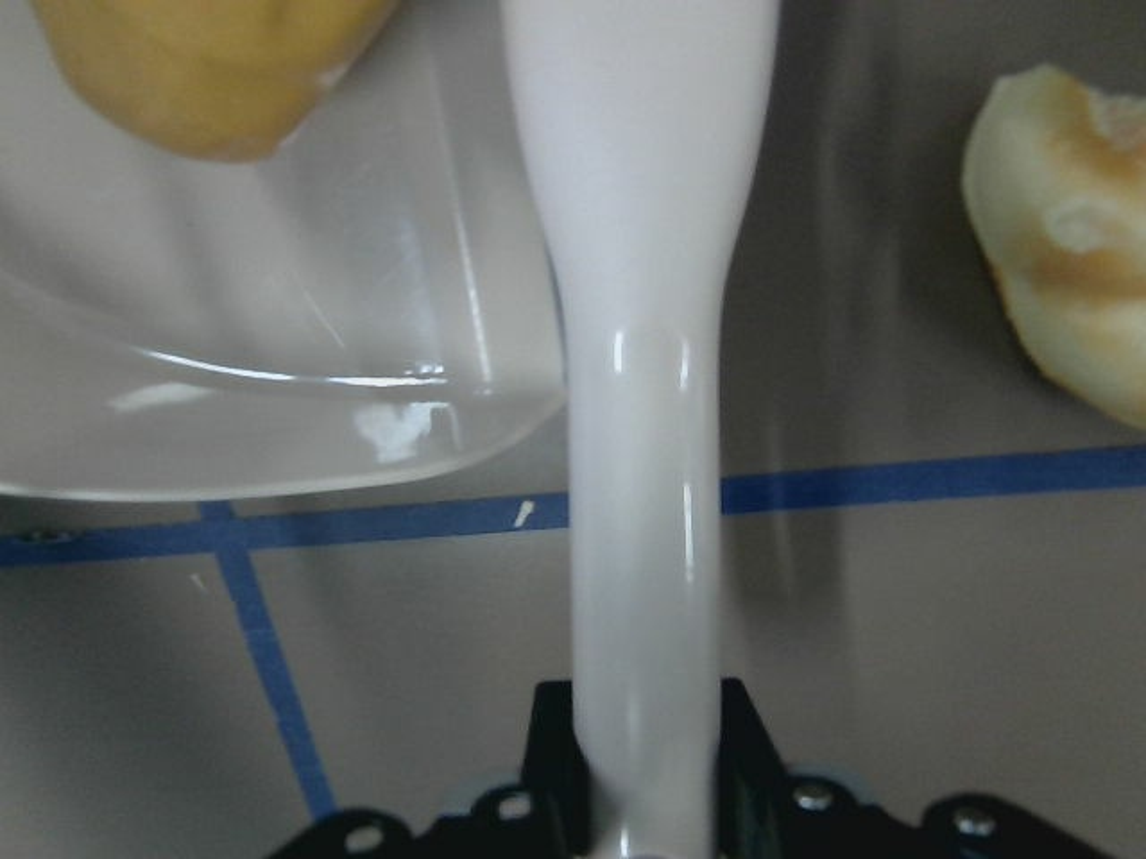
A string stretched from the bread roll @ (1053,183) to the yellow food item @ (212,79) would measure 14.5 cm.
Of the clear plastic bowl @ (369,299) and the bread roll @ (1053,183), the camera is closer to the bread roll.
